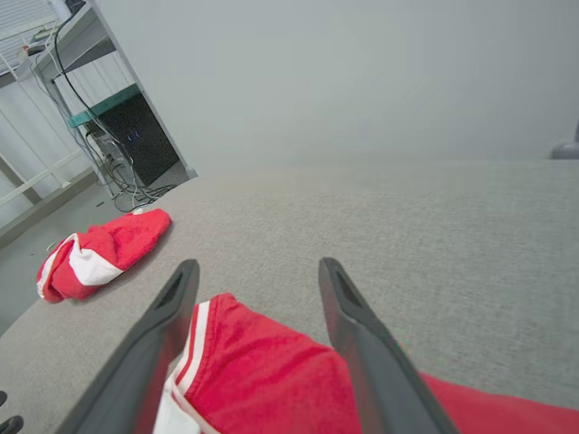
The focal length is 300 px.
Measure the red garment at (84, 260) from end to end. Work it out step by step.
Actual size ~ 19.7 cm
Endpoints: (38, 293), (160, 209)
Size in the image = sqrt((160 - 38)**2 + (293 - 209)**2) = 148 px
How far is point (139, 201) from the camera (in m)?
1.544
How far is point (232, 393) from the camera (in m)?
0.175
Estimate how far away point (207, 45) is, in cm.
68.5
